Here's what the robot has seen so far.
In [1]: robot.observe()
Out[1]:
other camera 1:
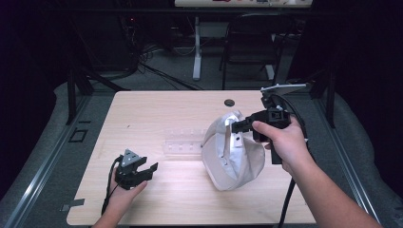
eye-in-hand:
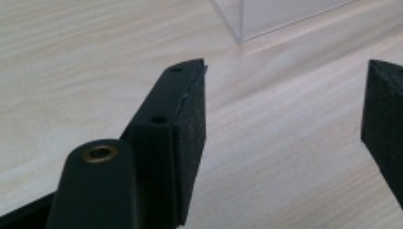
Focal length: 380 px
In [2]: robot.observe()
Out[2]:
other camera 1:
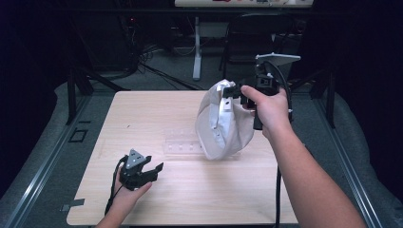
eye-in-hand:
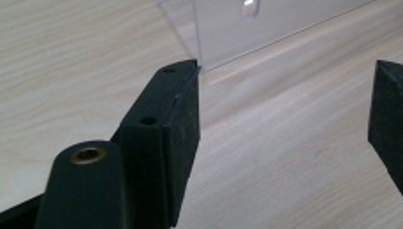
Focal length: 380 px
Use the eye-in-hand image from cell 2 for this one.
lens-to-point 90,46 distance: 224 millimetres
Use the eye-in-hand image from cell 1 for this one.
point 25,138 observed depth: 181 millimetres
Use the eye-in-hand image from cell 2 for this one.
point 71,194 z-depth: 68 millimetres
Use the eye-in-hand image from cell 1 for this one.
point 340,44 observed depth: 195 millimetres
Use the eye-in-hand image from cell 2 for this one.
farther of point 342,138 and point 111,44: point 111,44
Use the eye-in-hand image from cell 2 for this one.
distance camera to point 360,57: 204 millimetres
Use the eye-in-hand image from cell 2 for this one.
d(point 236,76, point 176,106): 119 millimetres
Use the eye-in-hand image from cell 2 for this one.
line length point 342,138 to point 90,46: 146 millimetres
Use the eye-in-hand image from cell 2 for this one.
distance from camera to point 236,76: 204 millimetres
